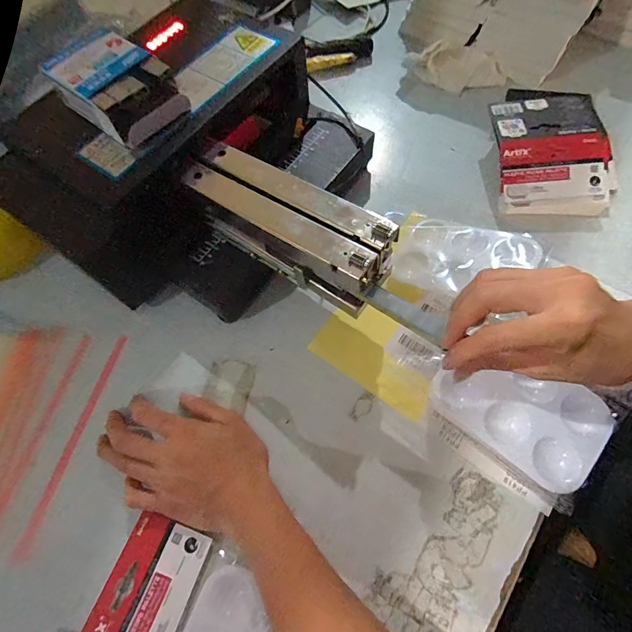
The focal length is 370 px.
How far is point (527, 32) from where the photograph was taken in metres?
0.45

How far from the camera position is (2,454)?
1.094ft

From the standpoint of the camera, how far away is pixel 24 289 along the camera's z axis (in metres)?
0.39

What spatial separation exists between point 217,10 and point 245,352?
0.36 m

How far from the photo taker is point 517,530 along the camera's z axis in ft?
0.94

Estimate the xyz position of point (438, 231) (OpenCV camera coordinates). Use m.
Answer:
(0.126, -0.086, 0.378)

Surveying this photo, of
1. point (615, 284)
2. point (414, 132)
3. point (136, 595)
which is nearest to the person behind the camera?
point (136, 595)

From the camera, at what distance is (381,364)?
1.120ft

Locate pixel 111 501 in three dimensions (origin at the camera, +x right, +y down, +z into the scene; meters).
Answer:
(-0.169, 0.153, 0.305)

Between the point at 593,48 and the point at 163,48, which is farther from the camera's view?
the point at 593,48

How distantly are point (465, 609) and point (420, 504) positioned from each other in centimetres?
7.2

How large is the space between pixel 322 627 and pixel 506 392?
8.16 inches

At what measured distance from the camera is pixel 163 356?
1.183 ft

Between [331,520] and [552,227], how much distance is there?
370 mm

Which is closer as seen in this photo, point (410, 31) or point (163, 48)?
point (163, 48)

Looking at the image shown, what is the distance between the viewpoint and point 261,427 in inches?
12.86

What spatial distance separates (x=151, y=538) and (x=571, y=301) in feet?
1.11

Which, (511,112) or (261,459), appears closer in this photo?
(261,459)

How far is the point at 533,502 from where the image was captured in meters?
0.29

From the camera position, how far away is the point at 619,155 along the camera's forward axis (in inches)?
16.53

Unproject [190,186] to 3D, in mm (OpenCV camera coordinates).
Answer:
(-106, -109, 312)

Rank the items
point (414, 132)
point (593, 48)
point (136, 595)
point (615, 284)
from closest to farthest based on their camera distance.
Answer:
1. point (136, 595)
2. point (615, 284)
3. point (414, 132)
4. point (593, 48)

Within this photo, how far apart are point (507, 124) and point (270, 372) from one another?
1.202 feet
